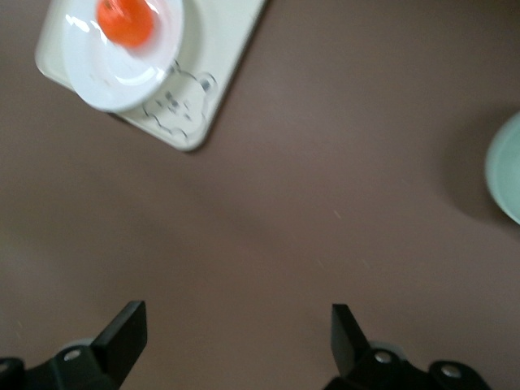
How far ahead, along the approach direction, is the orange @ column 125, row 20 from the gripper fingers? about 296 millimetres
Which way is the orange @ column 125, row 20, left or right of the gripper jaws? left
